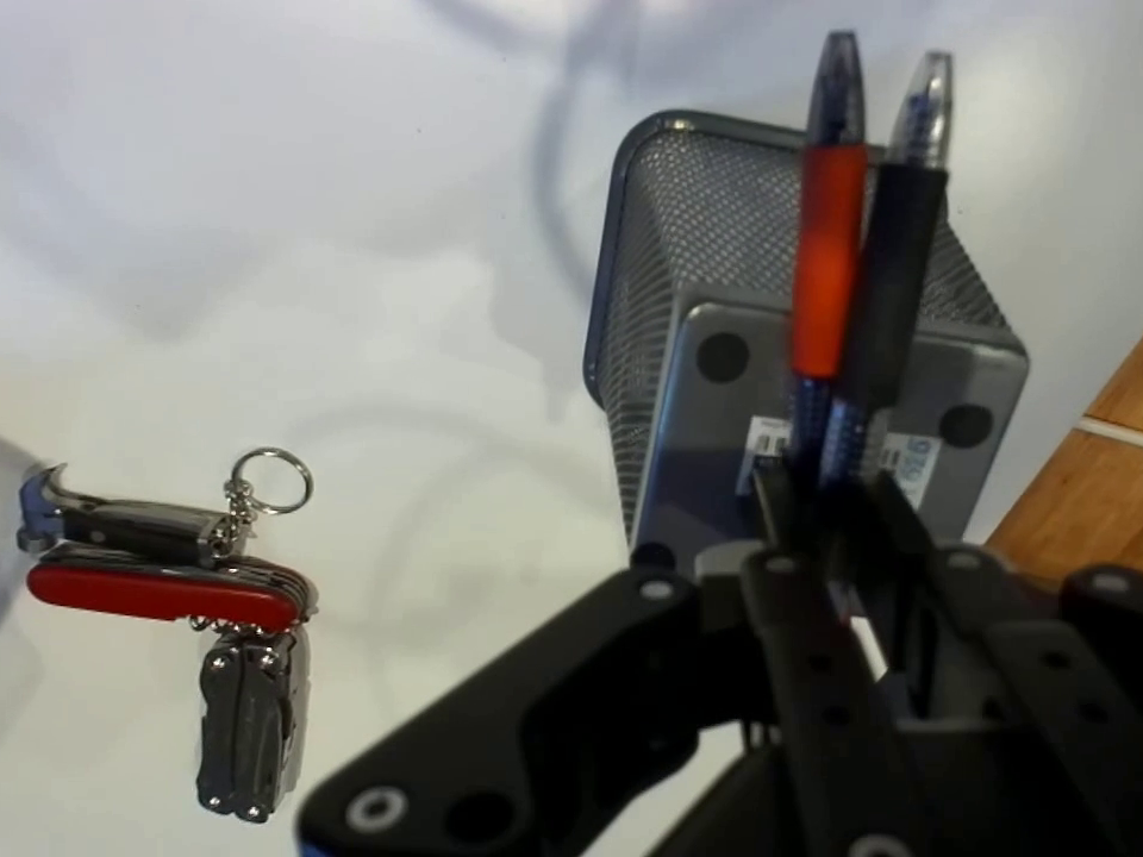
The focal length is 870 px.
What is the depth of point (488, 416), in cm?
29.3
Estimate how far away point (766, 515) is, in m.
0.150
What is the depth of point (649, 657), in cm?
11.2
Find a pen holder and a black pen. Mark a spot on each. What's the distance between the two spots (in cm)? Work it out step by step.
Pen holder: pixel (687, 341), depth ≈ 15.9 cm
Black pen: pixel (910, 174), depth ≈ 13.9 cm
Gap across the image ≈ 4.3 cm
Depth gap = 15.9 − 13.9 = 2.0 cm
Straight-line distance = √(gap across the image² + depth gap²) = √(4.3² + 2.0²) = 4.7 cm
